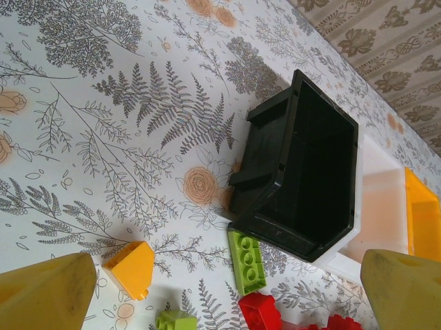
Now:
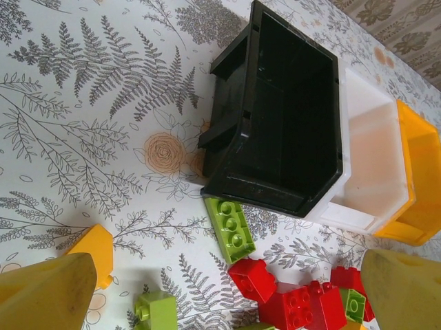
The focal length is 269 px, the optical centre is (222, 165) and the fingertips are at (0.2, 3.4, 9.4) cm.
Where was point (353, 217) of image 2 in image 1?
[355, 269]
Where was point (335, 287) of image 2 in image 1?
out of view
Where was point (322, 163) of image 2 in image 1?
[335, 216]
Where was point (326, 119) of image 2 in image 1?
[343, 177]
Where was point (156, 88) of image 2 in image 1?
[200, 127]
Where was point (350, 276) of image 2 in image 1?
[346, 325]
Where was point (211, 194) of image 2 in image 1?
[237, 229]
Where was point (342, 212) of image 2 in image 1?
[347, 263]
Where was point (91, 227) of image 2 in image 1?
[132, 242]
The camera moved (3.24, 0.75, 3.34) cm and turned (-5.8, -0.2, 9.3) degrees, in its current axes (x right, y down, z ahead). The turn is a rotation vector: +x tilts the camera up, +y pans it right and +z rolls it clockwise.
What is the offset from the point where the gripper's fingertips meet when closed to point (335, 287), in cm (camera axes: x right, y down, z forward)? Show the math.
Match in image 1: out of view, so can't triangulate
Depth by eye ≈ 28.0 cm
Right of the camera ≈ 11.8 cm
Down from the camera ≈ 12.9 cm
From the fingertips = (right, down, depth) - fingertips = (11.8, 12.9, 28.0) - (0.2, 3.4, 9.4) = (11.6, 9.5, 18.6) cm
Would the fingertips close on that exact spot? no
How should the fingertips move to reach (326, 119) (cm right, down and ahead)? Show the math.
Match in image 1: (343, 177)
Lens distortion: small
Without the rotation = (343, 177) rotated by (5.8, 0.2, -9.3) degrees = (343, 130)
Shift in x = 343 - 326 = 17 px
Pixels from centre = 343 - 222 = 121 px
Depth = (focal length × move right - pixels from centre × move ahead) / shift = (269 × 3.24 - 121 × 3.34) / 17 = (871.56 - 404.14) / 17 = 467.42 / 17 = 27.5 cm
Right of the camera = (x - centre x) × depth / focal length = (326 - 222) × 27.5 / 269 = 10.6 cm
Down from the camera = (y - centre y) × depth / focal length = (119 - 165) × 27.5 / 269 = -4.7 cm
From the fingertips = (right, down, depth) - fingertips = (10.6, -4.7, 27.5) - (0.2, 3.4, 9.4) = (10.4, -8.1, 18.1) cm
Would the fingertips close on that exact spot? no
